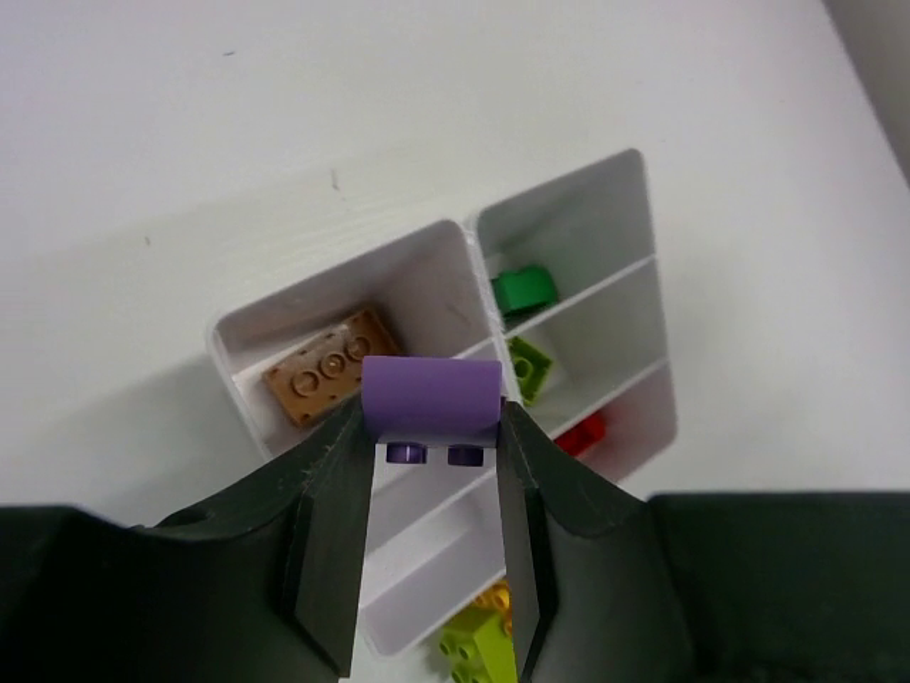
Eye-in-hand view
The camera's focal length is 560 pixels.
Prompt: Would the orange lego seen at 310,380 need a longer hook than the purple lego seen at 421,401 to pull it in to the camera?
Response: Yes.

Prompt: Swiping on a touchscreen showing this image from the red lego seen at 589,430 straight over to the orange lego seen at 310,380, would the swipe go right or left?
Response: Left.

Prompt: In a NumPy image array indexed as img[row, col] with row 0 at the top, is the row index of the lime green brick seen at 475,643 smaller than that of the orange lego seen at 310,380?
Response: No.

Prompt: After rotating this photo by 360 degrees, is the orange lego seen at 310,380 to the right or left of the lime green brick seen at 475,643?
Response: Left.

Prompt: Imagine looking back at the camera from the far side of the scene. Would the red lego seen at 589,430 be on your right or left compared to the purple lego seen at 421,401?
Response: Left.

